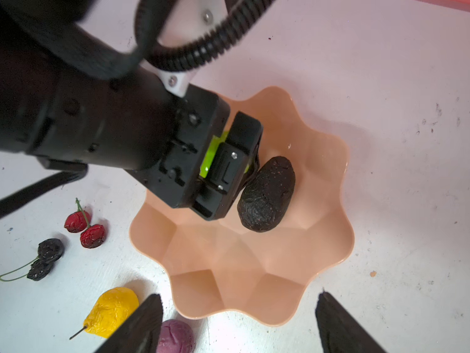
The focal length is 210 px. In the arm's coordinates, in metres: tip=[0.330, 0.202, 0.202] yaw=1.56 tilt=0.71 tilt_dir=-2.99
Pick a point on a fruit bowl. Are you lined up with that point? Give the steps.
Fruit bowl: pixel (233, 268)
Spot straight below the gripper: (257, 262)
Gap right in the image ≈ -0.029 m
Gap up in the image ≈ -0.006 m
Image right, in the arm's axes = (cos(yaw), sin(yaw)) = (cos(1.56), sin(1.56)) = (0.011, 1.000)
Image up, in the arm's axes = (-sin(yaw), cos(yaw)) = (-1.000, 0.011)
Move = gap right × image right + gap up × image up = -0.029 × (0.011, 1.000) + (-0.006) × (-1.000, 0.011) = (0.006, -0.029) m
New position = tip + move = (0.330, 0.202) + (0.006, -0.029) = (0.336, 0.173) m
Distance to move = √(0.006² + (-0.029)²) = 0.030 m
Lined up (within 0.02 m)? 0.030 ≥ 0.02, so no
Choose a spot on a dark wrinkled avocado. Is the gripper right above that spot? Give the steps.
Dark wrinkled avocado: pixel (266, 194)
Spot straight below the gripper: (257, 262)
Gap right in the image ≈ 0.014 m
Gap up in the image ≈ 0.071 m
Image right, in the arm's axes = (cos(yaw), sin(yaw)) = (cos(1.56), sin(1.56)) = (0.011, 1.000)
Image up, in the arm's axes = (-sin(yaw), cos(yaw)) = (-1.000, 0.011)
Move = gap right × image right + gap up × image up = 0.014 × (0.011, 1.000) + 0.071 × (-1.000, 0.011) = (-0.071, 0.015) m
New position = tip + move = (0.330, 0.202) + (-0.071, 0.015) = (0.259, 0.217) m
Distance to move = √((-0.071)² + 0.015²) = 0.073 m
Lined up (within 0.02 m)? 0.073 ≥ 0.02, so no
